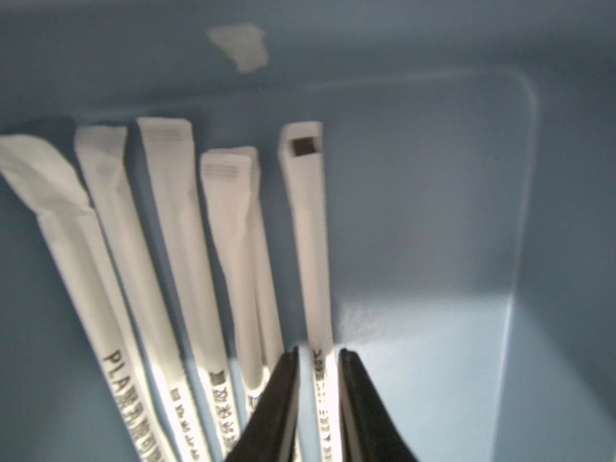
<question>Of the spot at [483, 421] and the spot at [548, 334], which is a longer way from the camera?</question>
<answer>The spot at [483, 421].</answer>
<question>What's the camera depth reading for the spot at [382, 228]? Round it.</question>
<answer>Roughly 0.09 m.</answer>
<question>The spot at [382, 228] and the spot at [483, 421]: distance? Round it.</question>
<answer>Roughly 0.11 m.</answer>
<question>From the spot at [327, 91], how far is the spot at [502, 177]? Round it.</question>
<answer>Roughly 0.06 m.</answer>
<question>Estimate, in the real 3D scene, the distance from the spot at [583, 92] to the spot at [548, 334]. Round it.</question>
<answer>Roughly 0.08 m.</answer>
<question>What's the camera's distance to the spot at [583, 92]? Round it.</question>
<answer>Roughly 0.07 m.</answer>
